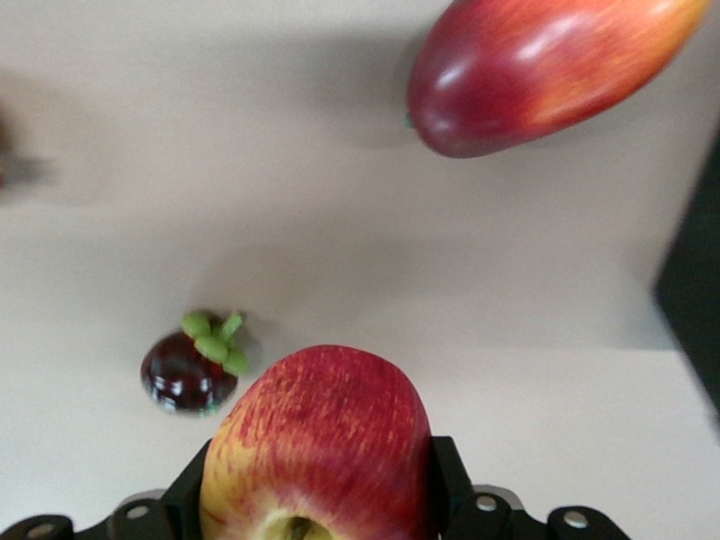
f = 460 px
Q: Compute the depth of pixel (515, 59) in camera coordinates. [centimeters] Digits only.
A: 16.6
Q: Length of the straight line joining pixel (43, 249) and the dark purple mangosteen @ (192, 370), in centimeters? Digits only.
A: 12.5
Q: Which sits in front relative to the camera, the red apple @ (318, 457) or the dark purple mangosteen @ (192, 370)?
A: red apple
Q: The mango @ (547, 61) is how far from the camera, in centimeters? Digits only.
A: 16.5
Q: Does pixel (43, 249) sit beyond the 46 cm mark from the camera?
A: no
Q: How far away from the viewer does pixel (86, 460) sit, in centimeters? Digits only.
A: 43.5
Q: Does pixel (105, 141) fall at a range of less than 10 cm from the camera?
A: no
